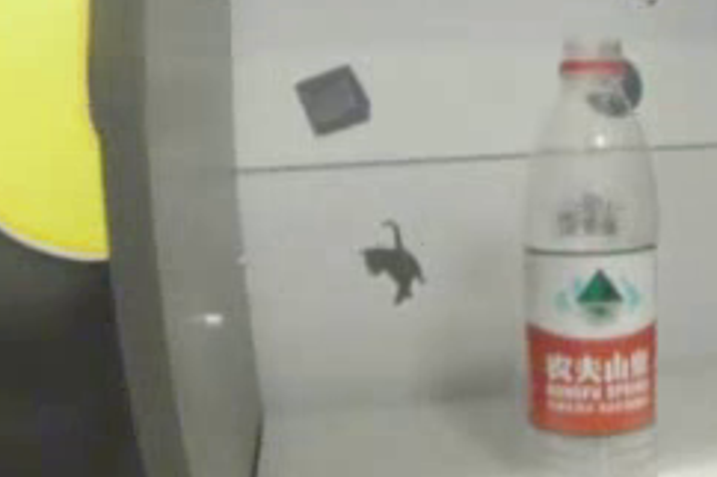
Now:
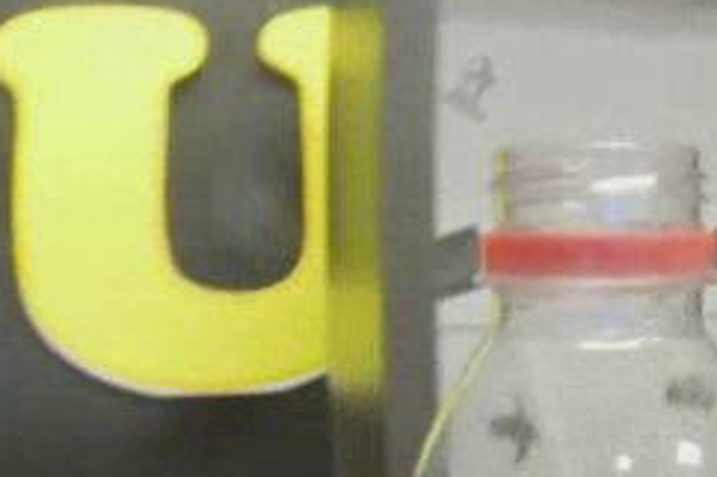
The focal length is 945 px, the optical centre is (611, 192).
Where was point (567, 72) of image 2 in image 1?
out of view
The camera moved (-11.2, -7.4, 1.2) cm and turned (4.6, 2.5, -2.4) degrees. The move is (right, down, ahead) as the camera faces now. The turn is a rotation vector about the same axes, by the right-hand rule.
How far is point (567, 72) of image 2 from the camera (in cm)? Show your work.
Match in image 1: out of view, so can't triangulate
Depth ≈ 59.3 cm
